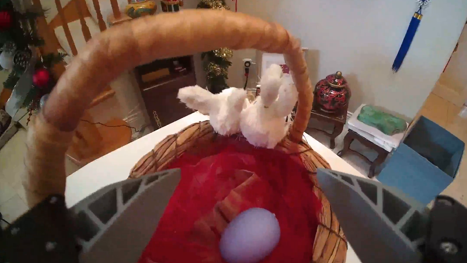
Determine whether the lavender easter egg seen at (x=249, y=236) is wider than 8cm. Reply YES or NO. NO
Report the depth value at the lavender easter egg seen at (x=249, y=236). 15.5cm
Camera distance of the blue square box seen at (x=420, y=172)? 97.7cm
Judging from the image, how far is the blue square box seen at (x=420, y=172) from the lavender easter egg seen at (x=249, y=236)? 122.6cm
